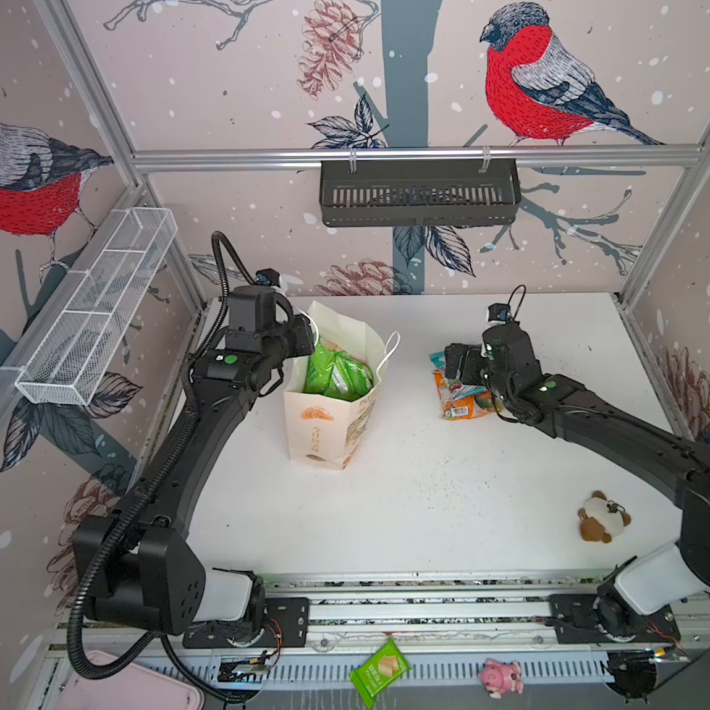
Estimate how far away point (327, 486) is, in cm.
89.7
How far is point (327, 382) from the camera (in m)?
0.903
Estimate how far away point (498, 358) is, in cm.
66.5
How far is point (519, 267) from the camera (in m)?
1.207
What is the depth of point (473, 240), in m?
1.141
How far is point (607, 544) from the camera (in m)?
0.819
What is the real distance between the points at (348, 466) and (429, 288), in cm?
55.5
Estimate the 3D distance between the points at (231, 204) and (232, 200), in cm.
1.4
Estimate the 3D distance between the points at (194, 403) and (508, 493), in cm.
63.4
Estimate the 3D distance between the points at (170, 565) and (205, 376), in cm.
21.8
